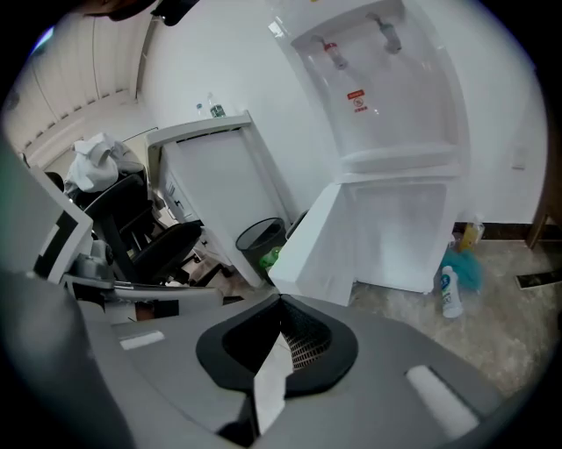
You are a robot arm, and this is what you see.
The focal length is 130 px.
how far is pixel [329, 321] from pixel [257, 119] in real life 766 millimeters
how far is pixel [360, 288] from pixel [249, 198] in real life 628 millimeters
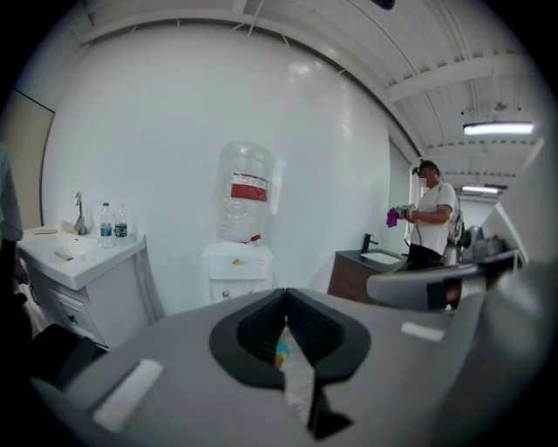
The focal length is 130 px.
how far is pixel [355, 149] from pixel [258, 319] in real life 1335 millimeters
how far is pixel [371, 136] from pixel [302, 327] in real life 1670 millimeters
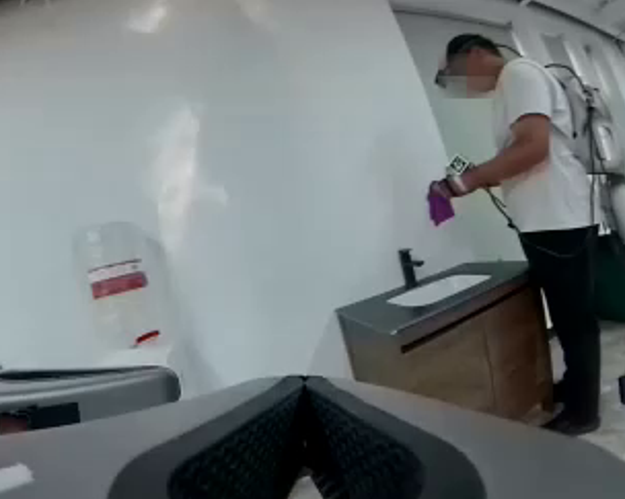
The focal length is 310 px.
how far is pixel [192, 163] from pixel [221, 358] in real life 816 millimeters
how far is pixel [179, 116] from pixel [247, 298] in real life 830 millimeters
